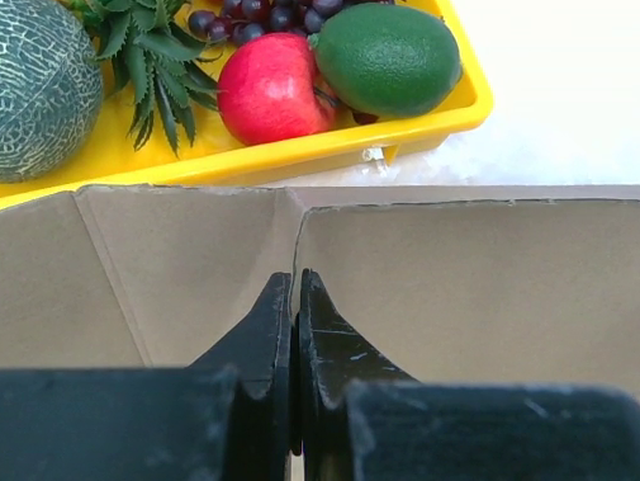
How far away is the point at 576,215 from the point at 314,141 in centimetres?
15.1

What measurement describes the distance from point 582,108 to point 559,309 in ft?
0.810

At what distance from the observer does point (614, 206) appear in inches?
7.47

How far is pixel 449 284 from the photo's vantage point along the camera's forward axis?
198 millimetres

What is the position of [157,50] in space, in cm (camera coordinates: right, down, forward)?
(-10.0, -11.8, 29.6)

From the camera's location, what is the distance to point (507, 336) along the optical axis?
221 millimetres

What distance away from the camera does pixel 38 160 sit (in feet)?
0.903

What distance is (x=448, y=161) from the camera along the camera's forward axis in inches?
14.50

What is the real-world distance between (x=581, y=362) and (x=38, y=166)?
1.011ft

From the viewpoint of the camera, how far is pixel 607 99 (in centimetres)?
40.0

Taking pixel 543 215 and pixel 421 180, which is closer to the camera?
pixel 543 215

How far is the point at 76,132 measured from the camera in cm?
28.4

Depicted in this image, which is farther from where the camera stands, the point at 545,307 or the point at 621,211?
the point at 545,307

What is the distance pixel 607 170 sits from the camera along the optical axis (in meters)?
0.379

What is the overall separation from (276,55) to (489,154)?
0.592 ft

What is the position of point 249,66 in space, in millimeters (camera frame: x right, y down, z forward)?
(-42, -103, 288)

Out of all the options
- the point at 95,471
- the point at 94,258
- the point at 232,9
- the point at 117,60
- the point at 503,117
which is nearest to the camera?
the point at 95,471

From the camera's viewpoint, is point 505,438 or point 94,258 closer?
point 505,438

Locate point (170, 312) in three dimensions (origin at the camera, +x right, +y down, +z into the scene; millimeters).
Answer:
(-59, 28, 193)

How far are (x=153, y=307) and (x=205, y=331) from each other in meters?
0.024

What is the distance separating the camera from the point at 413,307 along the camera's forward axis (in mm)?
202

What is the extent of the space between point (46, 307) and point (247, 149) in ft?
0.482

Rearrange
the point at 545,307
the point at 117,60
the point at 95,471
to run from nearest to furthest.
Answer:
1. the point at 95,471
2. the point at 545,307
3. the point at 117,60
